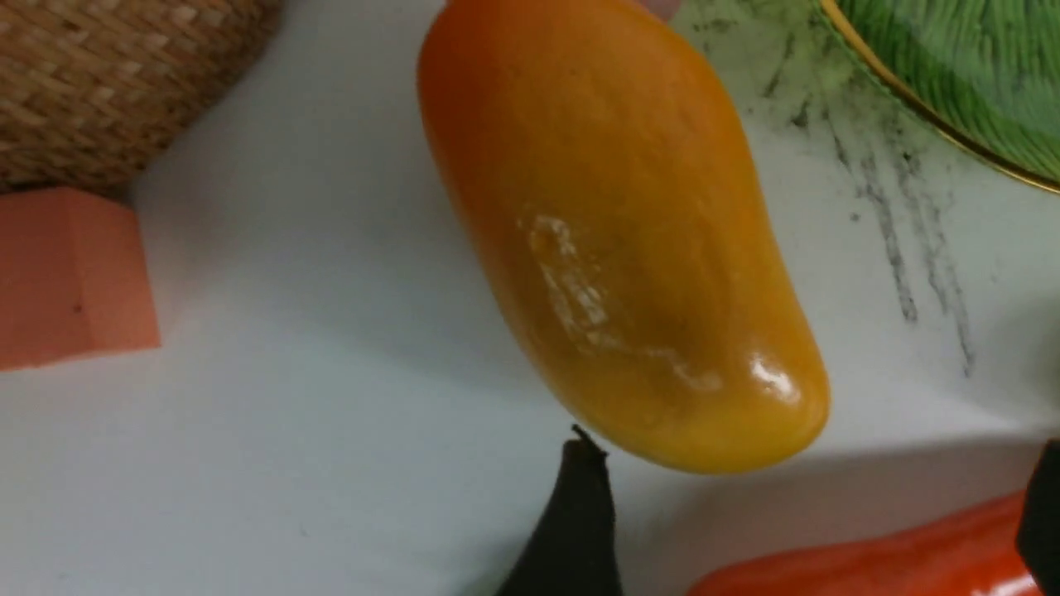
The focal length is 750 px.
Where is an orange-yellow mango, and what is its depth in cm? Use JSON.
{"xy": [613, 240], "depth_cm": 14.0}
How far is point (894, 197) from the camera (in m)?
0.216
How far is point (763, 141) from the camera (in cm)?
20.4
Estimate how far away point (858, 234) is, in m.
0.216
